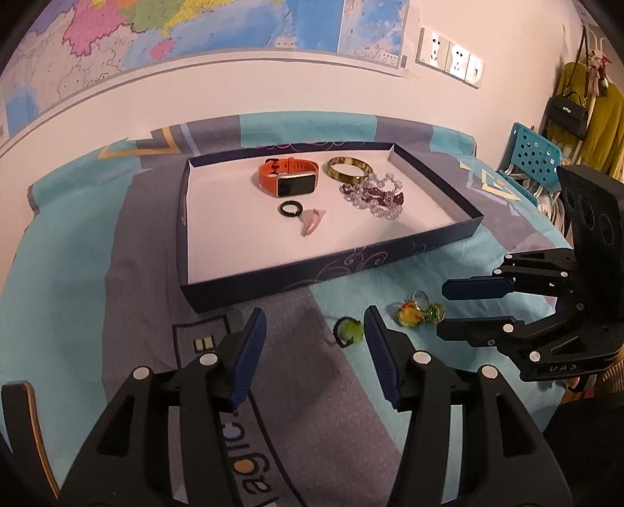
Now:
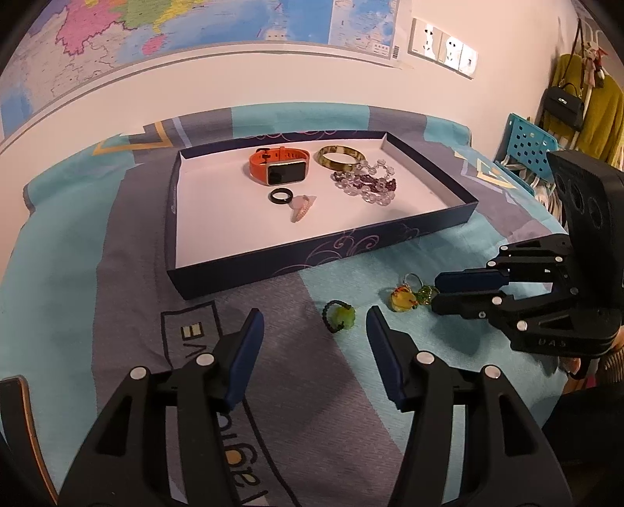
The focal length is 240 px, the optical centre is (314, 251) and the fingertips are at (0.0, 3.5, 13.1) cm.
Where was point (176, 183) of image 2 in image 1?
[185, 193]
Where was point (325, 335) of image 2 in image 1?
[335, 350]
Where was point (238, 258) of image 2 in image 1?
[251, 274]
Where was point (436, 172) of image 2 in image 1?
[442, 185]
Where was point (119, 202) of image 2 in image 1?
[126, 209]
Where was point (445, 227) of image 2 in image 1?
[451, 242]
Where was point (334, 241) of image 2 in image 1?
[344, 258]
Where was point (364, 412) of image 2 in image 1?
[370, 422]
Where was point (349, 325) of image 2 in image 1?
[358, 340]
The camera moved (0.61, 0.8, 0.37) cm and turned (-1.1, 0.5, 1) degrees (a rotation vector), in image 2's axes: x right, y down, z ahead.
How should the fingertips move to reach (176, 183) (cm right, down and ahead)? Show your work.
In image 1: (185, 193)
Lens distortion: too large to triangulate
Depth by eye ≈ 19.9 cm
Right of the camera ≈ -13.4 cm
Down from the camera ≈ -6.6 cm
Offset = (right, down, depth) - fingertips = (-13.4, -6.6, 19.9) - (0.0, 3.5, 13.1) = (-13.4, -10.1, 6.8) cm
Would the fingertips close on that exact spot? no
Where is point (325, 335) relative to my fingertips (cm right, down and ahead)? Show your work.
In image 1: (335, 350)
Lens distortion: small
Corrected for the turn = (335, 350) rotated by (1.1, -0.5, -1) degrees = (334, 344)
Parallax in x = 334 - 325 = 9 px, too small to triangulate
Depth by eye ≈ 14.2 cm
Right of the camera ≈ 0.7 cm
Down from the camera ≈ 5.2 cm
Offset = (right, down, depth) - fingertips = (0.7, 5.2, 14.2) - (0.0, 3.5, 13.1) = (0.7, 1.7, 1.1) cm
Would the fingertips close on that exact spot? no
